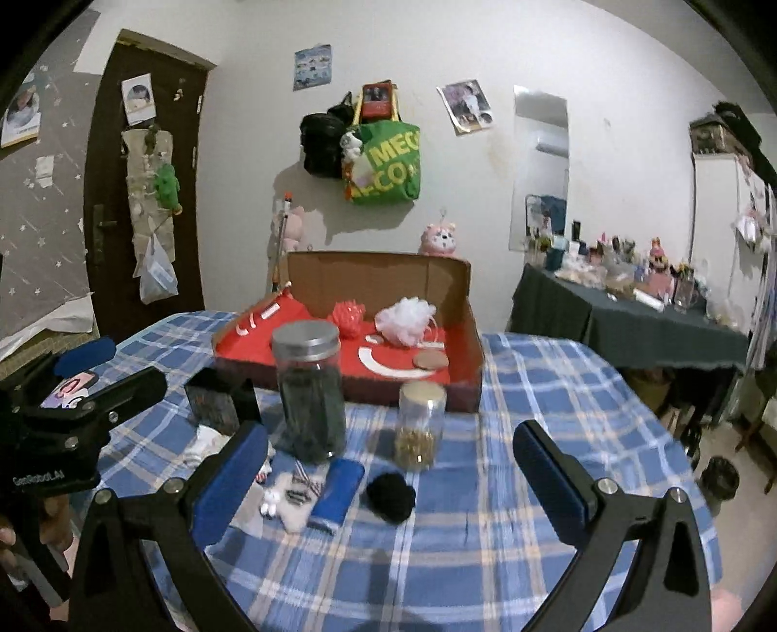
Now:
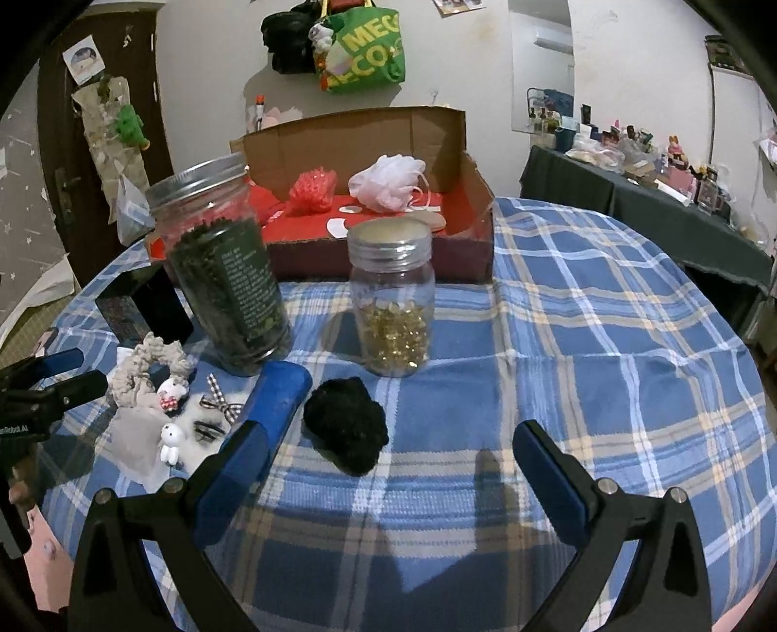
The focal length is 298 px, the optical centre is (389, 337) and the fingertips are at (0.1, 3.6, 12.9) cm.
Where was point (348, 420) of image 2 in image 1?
[398, 496]
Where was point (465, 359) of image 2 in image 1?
[458, 463]
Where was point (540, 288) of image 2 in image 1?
[512, 415]
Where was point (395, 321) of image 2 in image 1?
[418, 440]
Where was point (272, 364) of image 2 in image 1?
[338, 461]
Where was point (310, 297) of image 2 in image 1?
[357, 416]
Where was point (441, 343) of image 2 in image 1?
[444, 453]
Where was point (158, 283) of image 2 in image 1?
[245, 386]
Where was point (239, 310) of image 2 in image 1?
[326, 427]
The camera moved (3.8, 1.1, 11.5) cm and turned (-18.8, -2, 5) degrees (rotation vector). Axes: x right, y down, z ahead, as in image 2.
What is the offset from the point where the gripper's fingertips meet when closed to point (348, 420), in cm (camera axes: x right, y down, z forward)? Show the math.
Match in image 1: (398, 496)
Lens distortion: large, but it has little effect on this depth
With the camera's turn undone = (398, 496) rotated by (18.8, 2, -5) degrees = (415, 384)
Parallax in x = 415 - 348 = 67 px
Pixels from centre = 415 - 389 = 26 px
Depth = (focal length · move right - pixels from centre · move ahead) / parallax = (298 · 3.8 - 26 · 11.5) / 67 = (1132.4 - 299) / 67 = 833.4 / 67 = 12.4 cm
Right of the camera = (x - centre x) · depth / focal length = (348 - 389) · 12.4 / 298 = -1.7 cm
Down from the camera = (y - centre y) · depth / focal length = (420 - 337) · 12.4 / 298 = 3.5 cm
Offset = (right, down, depth) - fingertips = (-1.7, 3.5, 12.4) - (0.1, 3.6, 12.9) = (-1.8, -0.1, -0.5) cm
Between the fingers? yes
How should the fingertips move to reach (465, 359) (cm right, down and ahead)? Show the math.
Match in image 1: (458, 463)
Lens distortion: small
With the camera's turn undone = (458, 463) rotated by (18.8, 2, -5) degrees = (470, 353)
Parallax in y = 353 - 359 = -6 px, too small to triangulate
Depth ≈ 17.1 cm
Right of the camera = (x - centre x) · depth / focal length = (465 - 389) · 17.1 / 298 = 4.4 cm
Down from the camera = (y - centre y) · depth / focal length = (359 - 337) · 17.1 / 298 = 1.3 cm
Offset = (right, down, depth) - fingertips = (4.4, 1.3, 17.1) - (0.1, 3.6, 12.9) = (4.3, -2.3, 4.2) cm
Between the fingers? no
